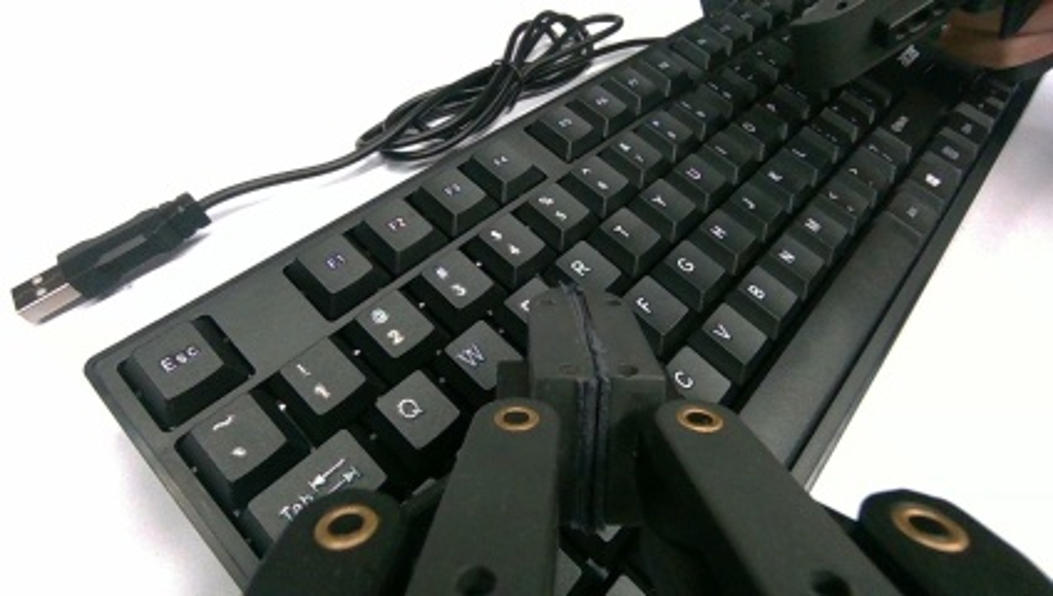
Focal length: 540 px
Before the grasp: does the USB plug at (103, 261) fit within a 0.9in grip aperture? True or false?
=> True
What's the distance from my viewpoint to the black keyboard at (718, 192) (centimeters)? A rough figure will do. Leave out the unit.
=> 17
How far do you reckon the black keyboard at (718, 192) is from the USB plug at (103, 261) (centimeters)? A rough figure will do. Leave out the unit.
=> 17
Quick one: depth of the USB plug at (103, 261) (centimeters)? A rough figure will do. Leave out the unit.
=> 13
